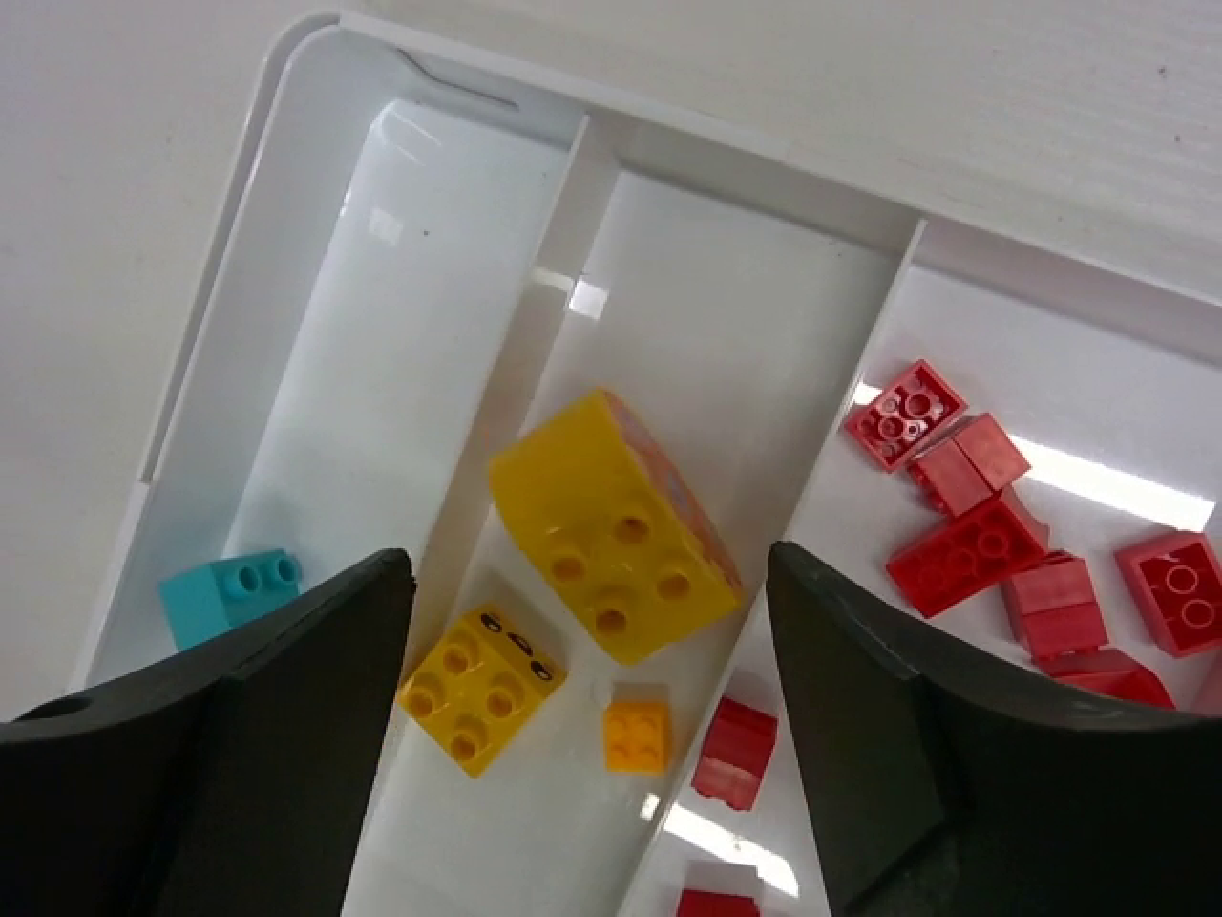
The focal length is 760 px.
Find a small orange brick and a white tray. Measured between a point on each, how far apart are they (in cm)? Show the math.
Small orange brick: pixel (634, 726), depth ≈ 19.6 cm
White tray: pixel (461, 247), depth ≈ 21.6 cm
Offset across the image ≈ 13.9 cm
Depth offset = 21.6 − 19.6 = 2.0 cm
Distance = √(offset across the image² + depth offset²) = √(13.9² + 2.0²) = 14.0 cm
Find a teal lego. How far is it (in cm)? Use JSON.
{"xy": [218, 597], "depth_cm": 20.3}
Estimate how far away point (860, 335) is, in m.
0.187
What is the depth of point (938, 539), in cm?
17.4
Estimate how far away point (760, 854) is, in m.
0.199
